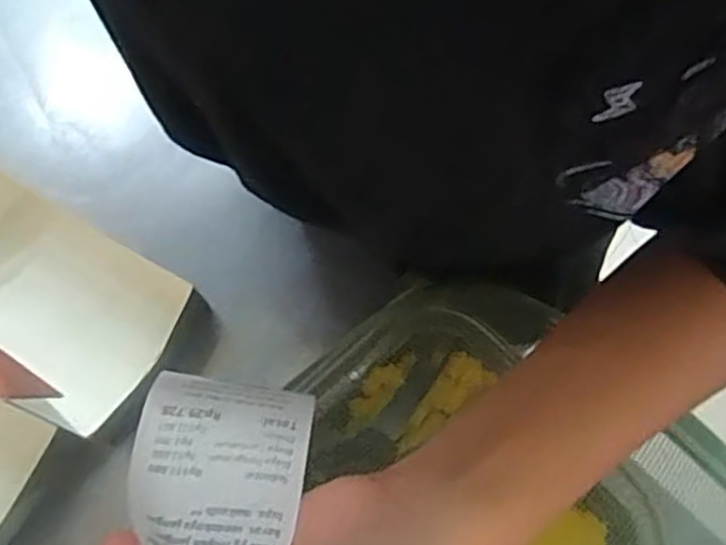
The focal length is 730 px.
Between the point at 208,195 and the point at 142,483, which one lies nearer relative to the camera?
the point at 142,483

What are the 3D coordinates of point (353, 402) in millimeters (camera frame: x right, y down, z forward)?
(-6, 79, 458)

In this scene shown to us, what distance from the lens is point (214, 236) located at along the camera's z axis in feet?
1.76

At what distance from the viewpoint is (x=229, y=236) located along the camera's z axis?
21.16 inches

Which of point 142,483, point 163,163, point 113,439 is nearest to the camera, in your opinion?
point 142,483

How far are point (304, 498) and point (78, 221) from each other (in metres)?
0.37

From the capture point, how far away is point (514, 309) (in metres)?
0.45

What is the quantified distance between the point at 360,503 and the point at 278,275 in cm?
32.1

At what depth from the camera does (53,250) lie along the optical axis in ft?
1.73

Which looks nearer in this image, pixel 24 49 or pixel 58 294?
pixel 58 294

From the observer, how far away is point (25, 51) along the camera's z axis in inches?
22.94

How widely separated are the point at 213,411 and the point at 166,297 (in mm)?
238

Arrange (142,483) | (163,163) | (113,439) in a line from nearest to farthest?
(142,483), (113,439), (163,163)

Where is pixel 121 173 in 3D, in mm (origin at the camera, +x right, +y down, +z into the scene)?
(-183, -75, 542)

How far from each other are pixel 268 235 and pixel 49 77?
0.23 meters

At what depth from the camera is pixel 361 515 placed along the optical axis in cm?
21.9

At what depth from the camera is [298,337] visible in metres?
0.52

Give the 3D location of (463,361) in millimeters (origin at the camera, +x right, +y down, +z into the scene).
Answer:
(62, 54, 457)

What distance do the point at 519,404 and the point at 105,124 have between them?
423mm

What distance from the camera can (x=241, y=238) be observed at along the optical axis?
1.765 ft

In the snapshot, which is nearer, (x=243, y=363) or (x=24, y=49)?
(x=243, y=363)

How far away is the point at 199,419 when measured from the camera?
249 mm

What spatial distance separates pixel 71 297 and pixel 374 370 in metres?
0.22
